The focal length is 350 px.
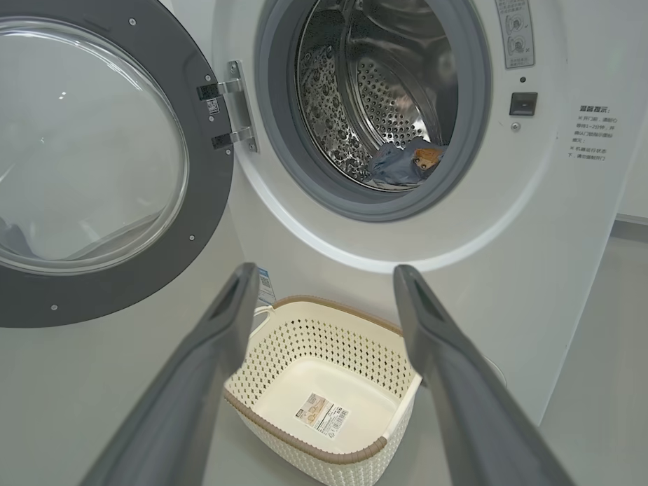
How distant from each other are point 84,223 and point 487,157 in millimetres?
446

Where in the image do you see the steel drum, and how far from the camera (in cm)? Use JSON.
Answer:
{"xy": [370, 75], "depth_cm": 70.7}

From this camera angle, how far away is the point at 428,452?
1.637ft

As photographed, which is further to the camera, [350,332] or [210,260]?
[210,260]

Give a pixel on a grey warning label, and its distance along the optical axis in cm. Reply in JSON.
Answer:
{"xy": [513, 30], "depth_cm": 29.6}

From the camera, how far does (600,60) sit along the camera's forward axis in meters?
0.262

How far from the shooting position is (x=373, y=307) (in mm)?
554

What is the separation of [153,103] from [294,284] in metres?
0.384

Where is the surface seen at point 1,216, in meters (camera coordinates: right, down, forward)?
(-0.325, -0.027, 0.323)

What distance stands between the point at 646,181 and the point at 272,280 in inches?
33.97

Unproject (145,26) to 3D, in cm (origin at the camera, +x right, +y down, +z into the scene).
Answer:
(-20.5, -24.8, 37.5)

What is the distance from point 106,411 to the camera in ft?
1.950

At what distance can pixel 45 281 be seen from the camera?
374 millimetres

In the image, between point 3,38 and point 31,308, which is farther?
point 31,308

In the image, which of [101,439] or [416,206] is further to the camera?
[101,439]

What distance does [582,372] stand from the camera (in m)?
0.579

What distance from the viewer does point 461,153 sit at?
373 millimetres

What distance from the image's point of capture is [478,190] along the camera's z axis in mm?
383

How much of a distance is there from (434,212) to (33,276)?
471mm
